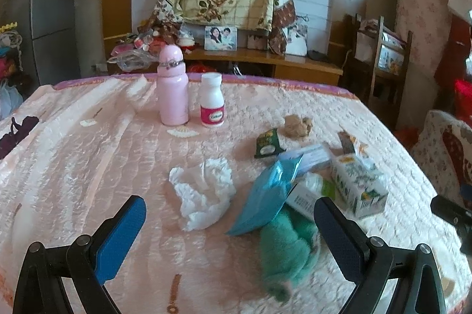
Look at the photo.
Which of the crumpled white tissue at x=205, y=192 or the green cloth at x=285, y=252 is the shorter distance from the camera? green cloth
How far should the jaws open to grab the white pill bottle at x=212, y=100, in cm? 5
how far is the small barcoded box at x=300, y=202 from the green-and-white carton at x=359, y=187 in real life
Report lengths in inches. 4
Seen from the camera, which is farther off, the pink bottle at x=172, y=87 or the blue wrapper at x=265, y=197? pink bottle
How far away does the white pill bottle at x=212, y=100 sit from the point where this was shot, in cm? 38
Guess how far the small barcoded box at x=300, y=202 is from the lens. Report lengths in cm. 20
